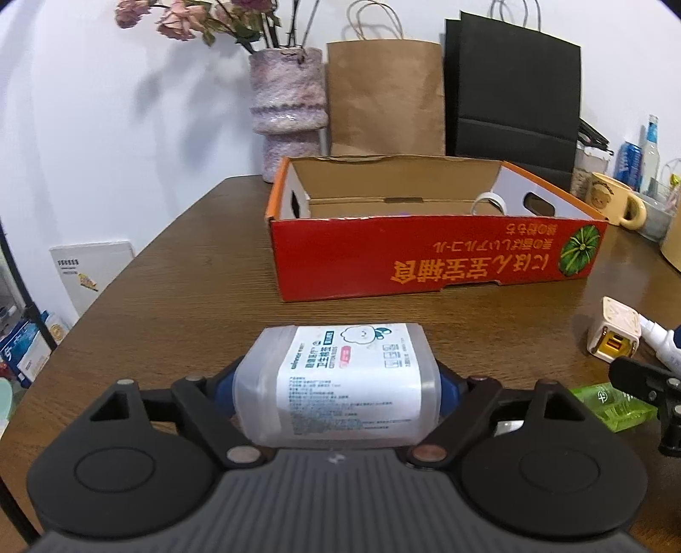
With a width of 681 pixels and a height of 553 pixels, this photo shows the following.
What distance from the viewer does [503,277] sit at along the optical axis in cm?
25.6

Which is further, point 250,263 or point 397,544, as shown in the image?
point 250,263

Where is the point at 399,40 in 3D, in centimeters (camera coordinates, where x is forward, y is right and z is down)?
(42.3, 10.7, -42.2)

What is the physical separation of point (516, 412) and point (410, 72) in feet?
1.805

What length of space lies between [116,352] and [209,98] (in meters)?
0.565

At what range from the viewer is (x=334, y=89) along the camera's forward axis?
1.626 ft

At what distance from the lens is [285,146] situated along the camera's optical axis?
19.43 inches

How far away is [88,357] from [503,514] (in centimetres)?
27.5

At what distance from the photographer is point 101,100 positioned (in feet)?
1.699

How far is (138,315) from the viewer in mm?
236

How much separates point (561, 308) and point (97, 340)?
403 mm

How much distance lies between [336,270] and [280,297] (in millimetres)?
53

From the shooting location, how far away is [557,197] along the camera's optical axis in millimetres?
311

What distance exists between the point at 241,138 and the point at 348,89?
0.808 feet

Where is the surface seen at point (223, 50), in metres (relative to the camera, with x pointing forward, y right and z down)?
(0.484, -0.232, -0.473)

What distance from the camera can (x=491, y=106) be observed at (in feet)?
1.401

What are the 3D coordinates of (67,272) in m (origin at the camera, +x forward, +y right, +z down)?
(0.799, -0.933, -0.041)

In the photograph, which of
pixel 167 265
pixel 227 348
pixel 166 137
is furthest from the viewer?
pixel 166 137

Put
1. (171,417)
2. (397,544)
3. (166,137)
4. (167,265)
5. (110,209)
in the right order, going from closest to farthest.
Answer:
(397,544) → (171,417) → (167,265) → (166,137) → (110,209)

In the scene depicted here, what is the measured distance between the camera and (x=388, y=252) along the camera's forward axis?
22.9 centimetres

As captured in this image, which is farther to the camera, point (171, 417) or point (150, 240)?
point (150, 240)

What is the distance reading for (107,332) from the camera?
0.709ft

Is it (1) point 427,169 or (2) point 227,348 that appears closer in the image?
(2) point 227,348
